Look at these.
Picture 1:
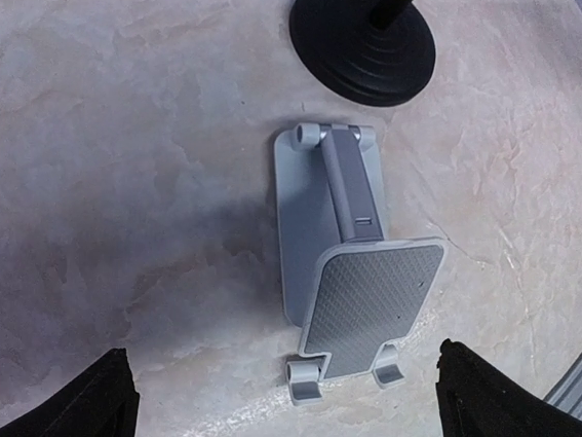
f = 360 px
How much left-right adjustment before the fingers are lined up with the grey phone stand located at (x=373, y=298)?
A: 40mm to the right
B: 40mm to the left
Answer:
A
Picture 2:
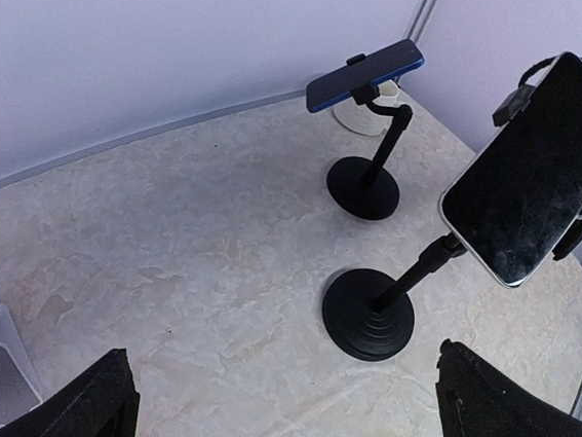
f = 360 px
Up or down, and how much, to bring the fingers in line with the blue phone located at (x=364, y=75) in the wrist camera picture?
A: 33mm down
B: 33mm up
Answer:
B
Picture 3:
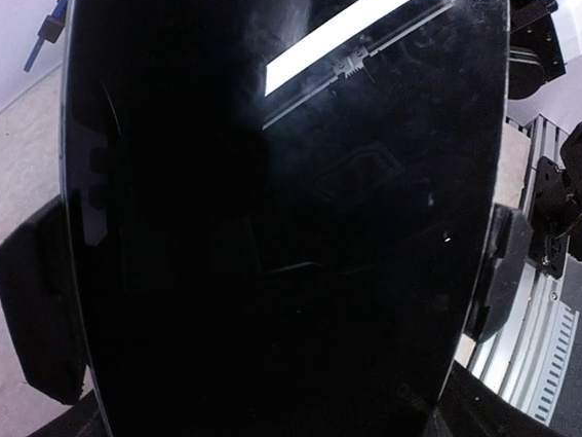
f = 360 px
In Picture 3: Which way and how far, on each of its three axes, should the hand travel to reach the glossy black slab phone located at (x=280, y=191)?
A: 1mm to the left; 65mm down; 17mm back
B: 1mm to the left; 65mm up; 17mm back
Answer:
B
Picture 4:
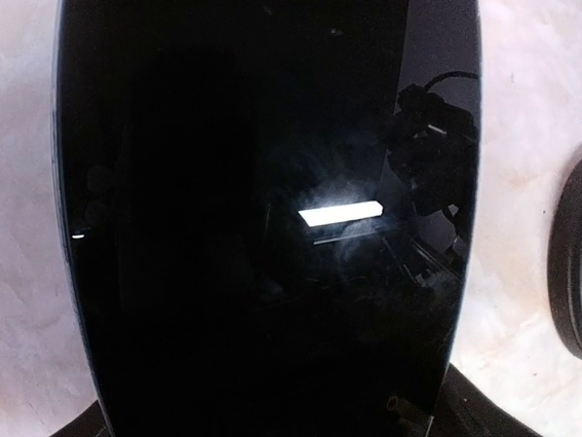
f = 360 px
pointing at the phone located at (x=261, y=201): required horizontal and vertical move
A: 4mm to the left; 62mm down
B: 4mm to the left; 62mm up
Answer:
B
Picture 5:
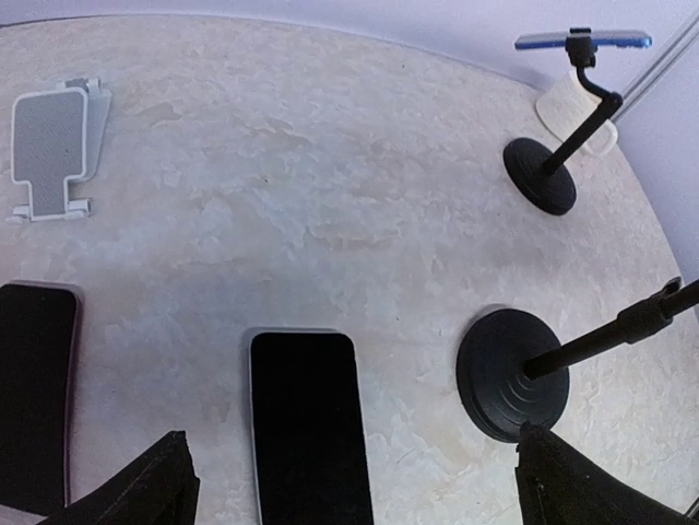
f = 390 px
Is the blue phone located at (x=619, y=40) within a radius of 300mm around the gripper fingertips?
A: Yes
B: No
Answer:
B
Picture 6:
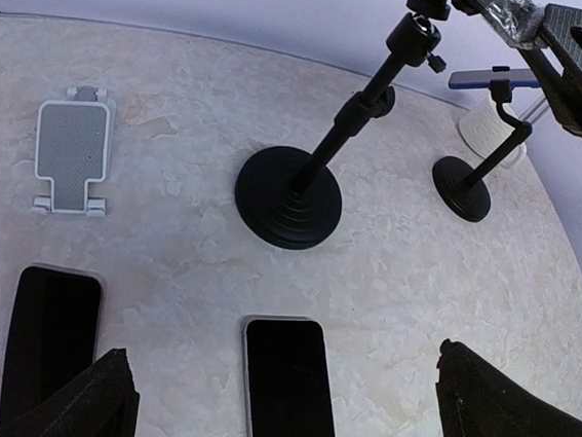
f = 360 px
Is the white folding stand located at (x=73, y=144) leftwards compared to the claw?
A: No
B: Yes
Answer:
B
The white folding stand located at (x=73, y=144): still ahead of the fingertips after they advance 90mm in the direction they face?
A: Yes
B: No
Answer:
A
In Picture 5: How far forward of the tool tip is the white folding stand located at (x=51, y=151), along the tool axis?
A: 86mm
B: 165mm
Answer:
B
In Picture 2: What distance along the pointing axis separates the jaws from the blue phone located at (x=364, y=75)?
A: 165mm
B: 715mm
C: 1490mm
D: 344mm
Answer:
D
